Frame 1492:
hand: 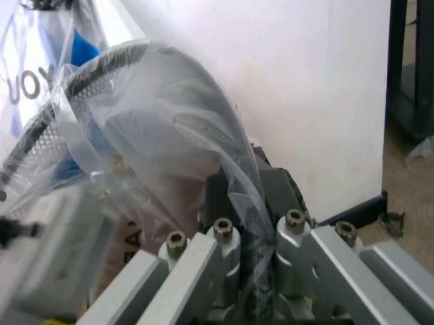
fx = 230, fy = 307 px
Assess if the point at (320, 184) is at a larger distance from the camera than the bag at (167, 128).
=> Yes
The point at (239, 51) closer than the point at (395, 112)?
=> Yes
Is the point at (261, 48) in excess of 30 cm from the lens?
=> Yes
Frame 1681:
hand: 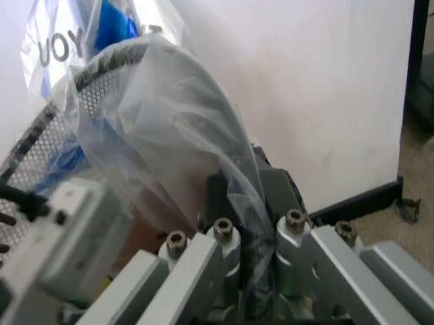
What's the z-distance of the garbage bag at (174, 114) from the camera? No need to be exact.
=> 12 cm
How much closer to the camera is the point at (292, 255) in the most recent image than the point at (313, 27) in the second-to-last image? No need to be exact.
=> 33 cm
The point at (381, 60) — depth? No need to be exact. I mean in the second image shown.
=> 47 cm
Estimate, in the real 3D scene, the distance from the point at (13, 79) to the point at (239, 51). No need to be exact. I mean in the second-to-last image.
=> 34 cm
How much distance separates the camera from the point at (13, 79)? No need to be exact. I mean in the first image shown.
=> 32 cm
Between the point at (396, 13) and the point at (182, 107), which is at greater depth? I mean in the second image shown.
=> The point at (396, 13)
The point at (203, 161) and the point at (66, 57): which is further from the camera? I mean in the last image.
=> The point at (66, 57)
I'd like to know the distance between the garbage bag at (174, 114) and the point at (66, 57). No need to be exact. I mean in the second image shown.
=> 31 cm
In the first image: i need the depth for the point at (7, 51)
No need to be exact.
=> 32 cm
